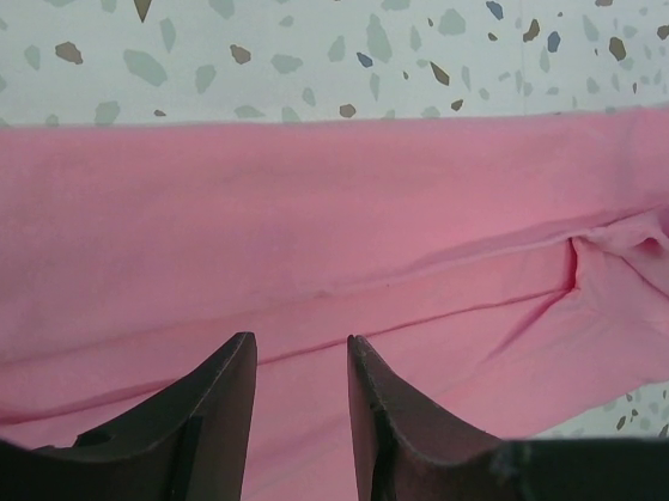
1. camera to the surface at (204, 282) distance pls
I'd say 23.7 centimetres.
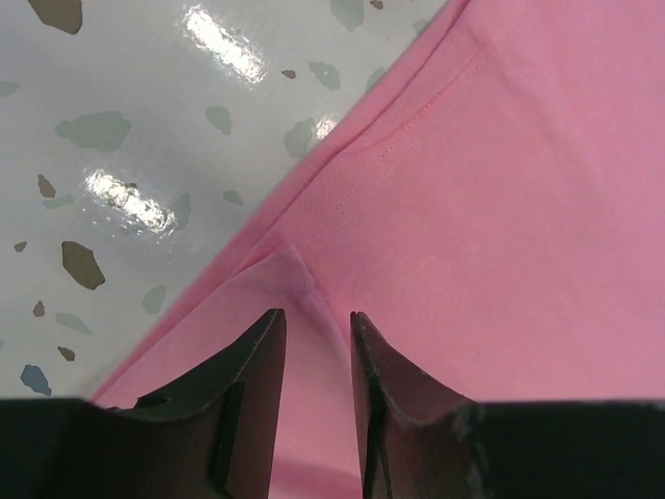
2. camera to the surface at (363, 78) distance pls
I'd say 15.8 centimetres.
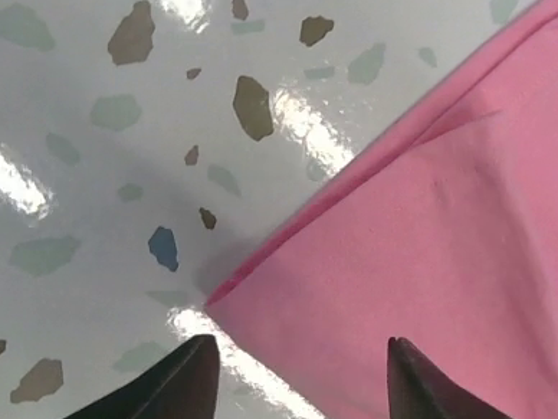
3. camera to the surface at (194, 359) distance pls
I'd say 12.0 centimetres.
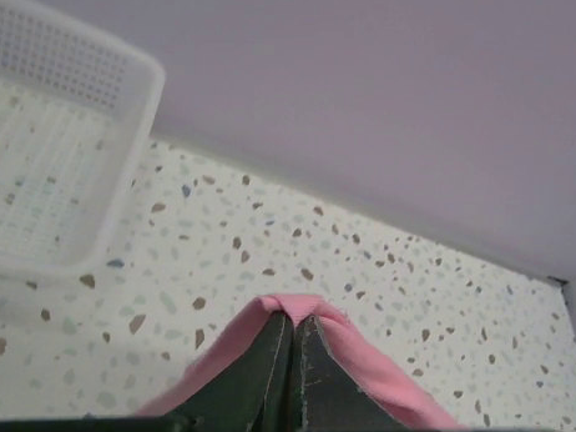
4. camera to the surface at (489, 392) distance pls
I'd say 74.2 centimetres.
